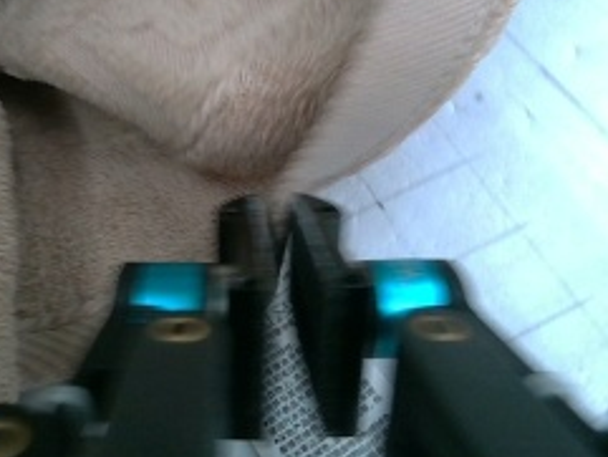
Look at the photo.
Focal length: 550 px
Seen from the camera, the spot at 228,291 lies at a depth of 7.9 cm.
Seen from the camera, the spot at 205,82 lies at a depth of 10.6 cm.
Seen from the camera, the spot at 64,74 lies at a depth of 11.5 cm.
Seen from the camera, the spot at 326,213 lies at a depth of 10.2 cm.
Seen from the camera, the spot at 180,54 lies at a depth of 10.8 cm.
